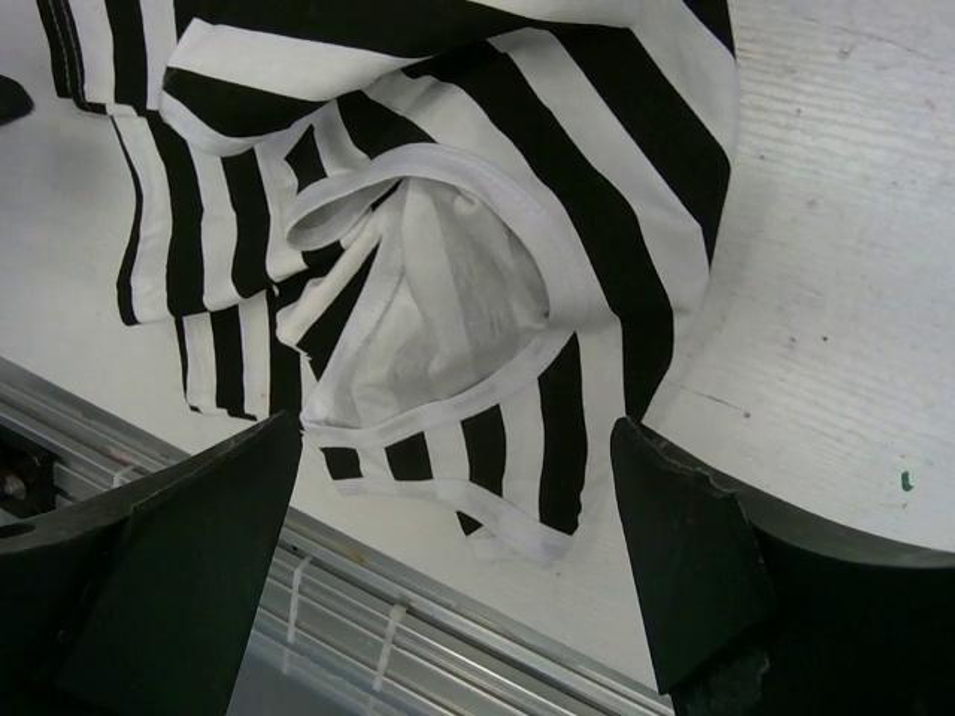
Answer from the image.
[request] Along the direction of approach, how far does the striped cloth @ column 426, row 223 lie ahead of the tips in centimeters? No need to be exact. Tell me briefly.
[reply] 9 centimeters forward.
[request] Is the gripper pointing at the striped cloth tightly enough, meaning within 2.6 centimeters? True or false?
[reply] true
